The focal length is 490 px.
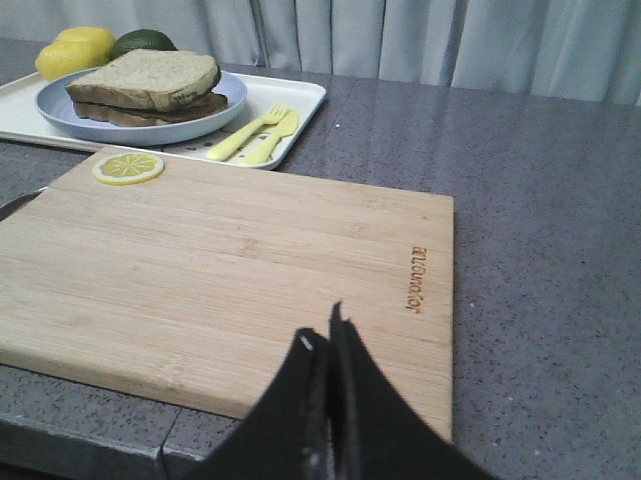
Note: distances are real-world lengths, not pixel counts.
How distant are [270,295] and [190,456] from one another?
4.03 inches

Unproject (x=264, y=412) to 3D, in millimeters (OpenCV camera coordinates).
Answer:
(-8, 29, 78)

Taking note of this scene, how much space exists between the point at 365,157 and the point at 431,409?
0.323 meters

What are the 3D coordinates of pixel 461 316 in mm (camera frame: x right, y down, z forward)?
(94, 58, 324)

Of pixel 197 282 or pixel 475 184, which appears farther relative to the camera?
pixel 475 184

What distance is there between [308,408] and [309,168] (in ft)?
1.394

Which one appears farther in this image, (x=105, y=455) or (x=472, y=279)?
(x=472, y=279)

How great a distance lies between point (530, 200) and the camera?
18.03 inches

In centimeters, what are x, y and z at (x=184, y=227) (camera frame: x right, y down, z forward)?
(-9.8, -0.1, 36.6)

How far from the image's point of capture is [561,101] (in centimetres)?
70.0

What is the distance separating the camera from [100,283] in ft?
1.024

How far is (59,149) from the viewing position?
1.651 feet

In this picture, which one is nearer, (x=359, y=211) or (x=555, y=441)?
(x=555, y=441)

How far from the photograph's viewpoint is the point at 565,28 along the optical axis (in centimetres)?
65.5

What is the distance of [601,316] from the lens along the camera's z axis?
12.98 inches

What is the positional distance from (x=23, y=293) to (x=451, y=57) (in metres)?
0.627

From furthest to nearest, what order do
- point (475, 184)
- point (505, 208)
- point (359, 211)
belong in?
1. point (475, 184)
2. point (505, 208)
3. point (359, 211)

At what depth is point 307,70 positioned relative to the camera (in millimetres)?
770

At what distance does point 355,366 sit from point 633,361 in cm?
28.0

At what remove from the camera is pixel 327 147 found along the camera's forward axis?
21.18 inches

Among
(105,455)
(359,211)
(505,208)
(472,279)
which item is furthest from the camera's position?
(505,208)

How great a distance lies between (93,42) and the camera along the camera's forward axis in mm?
646

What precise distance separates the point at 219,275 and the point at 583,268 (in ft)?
0.881
